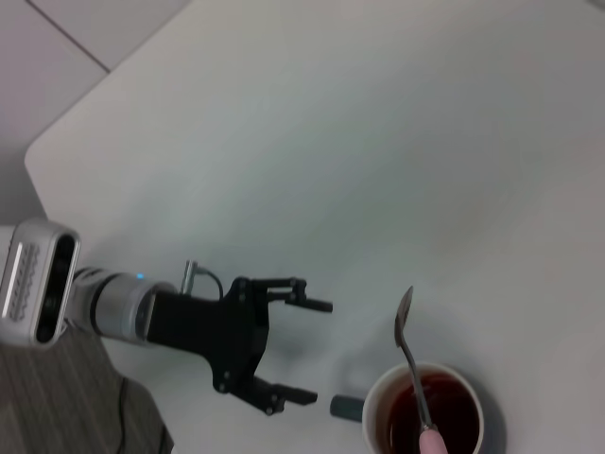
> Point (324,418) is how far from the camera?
48.7 centimeters
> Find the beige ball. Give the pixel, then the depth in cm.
I can't see the beige ball here.
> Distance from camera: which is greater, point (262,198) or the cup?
point (262,198)
